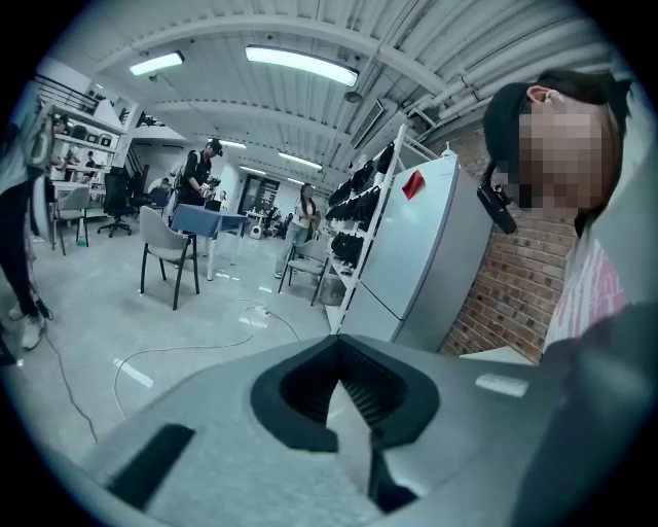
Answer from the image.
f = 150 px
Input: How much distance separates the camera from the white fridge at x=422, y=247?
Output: 0.68 metres
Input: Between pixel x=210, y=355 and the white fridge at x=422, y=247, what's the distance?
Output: 1.41 metres
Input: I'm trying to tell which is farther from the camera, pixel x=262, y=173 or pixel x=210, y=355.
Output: pixel x=262, y=173
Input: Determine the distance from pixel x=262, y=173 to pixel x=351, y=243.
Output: 4.45 metres
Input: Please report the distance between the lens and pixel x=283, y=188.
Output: 4.28 metres
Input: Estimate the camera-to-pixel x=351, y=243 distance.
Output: 1.29 metres
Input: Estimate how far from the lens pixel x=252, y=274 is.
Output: 2.16 metres
